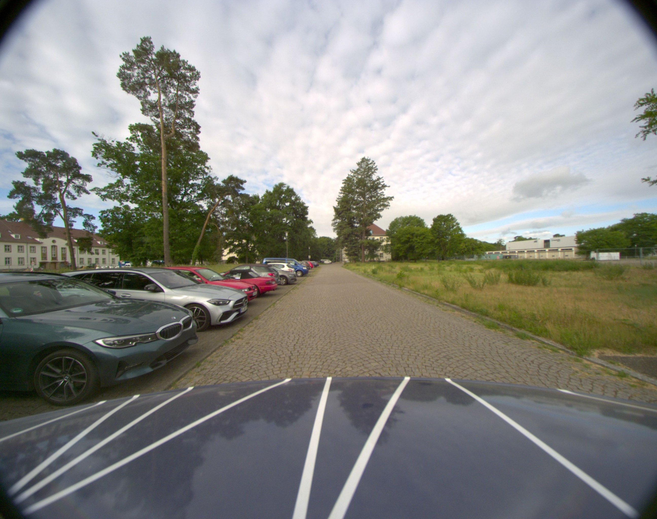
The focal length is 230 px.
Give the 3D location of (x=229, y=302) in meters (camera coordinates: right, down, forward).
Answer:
(-2.48, 1.01, 5.72)

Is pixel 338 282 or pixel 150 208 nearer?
pixel 338 282

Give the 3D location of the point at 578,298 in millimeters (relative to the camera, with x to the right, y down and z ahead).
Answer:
(8110, 1173, 7530)

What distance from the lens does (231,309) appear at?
5577mm

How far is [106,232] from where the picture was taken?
192 ft

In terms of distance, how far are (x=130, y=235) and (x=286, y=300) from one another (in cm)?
7199

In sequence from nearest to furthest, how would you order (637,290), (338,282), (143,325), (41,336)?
(41,336), (143,325), (637,290), (338,282)

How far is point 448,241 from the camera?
49.6 metres

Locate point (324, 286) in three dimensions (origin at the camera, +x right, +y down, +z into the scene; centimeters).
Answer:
(-32, 156, 1459)

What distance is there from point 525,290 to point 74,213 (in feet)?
212

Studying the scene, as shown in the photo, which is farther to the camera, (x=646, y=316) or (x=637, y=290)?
(x=637, y=290)

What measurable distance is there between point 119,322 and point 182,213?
163ft

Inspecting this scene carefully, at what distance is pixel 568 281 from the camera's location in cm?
1267

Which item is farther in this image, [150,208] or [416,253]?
[416,253]

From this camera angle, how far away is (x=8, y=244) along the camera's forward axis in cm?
6905

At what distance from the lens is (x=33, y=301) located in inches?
127

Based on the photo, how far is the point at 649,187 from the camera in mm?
6790

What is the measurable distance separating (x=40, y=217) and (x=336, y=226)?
5599cm

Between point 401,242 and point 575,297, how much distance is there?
64.5 meters

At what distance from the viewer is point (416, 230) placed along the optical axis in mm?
64373

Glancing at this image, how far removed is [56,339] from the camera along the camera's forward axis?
8.66 feet

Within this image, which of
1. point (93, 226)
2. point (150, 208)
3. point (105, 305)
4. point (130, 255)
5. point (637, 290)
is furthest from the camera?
point (130, 255)

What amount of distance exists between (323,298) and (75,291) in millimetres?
7541
